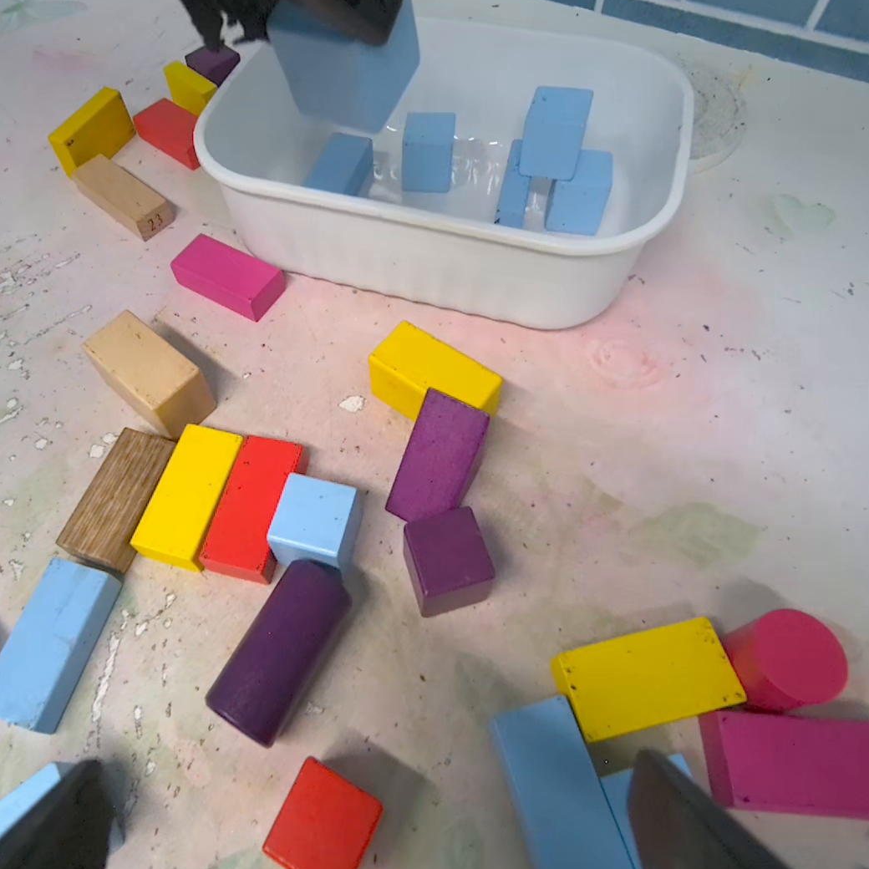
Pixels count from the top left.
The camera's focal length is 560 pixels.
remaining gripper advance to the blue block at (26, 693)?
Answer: 0.092 meters forward.
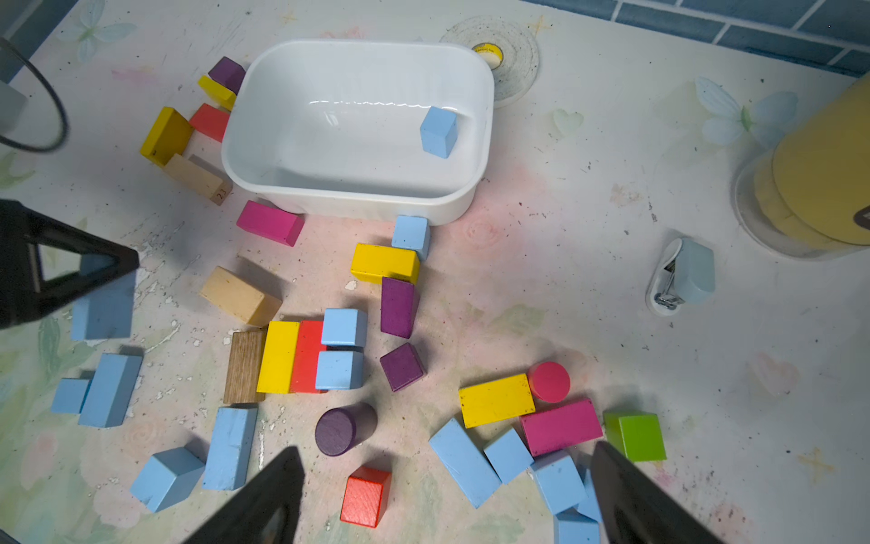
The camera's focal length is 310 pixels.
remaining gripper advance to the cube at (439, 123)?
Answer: 0.286 meters forward.
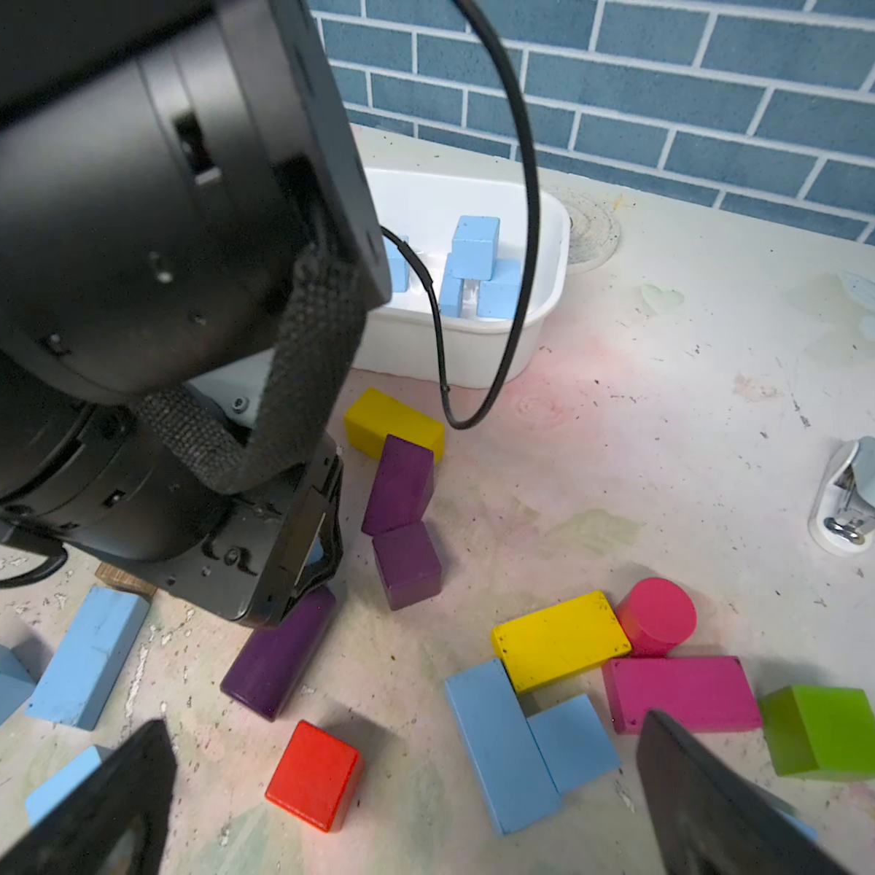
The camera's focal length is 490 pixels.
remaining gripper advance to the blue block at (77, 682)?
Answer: 0.102 meters forward.
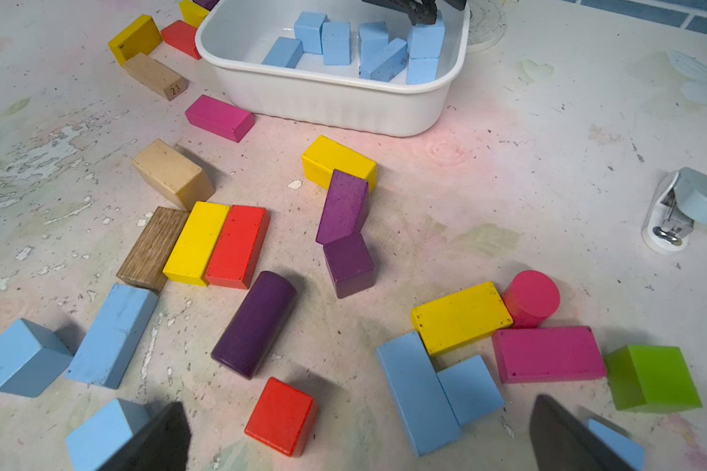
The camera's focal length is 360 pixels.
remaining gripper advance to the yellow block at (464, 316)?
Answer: 0.120 meters forward.
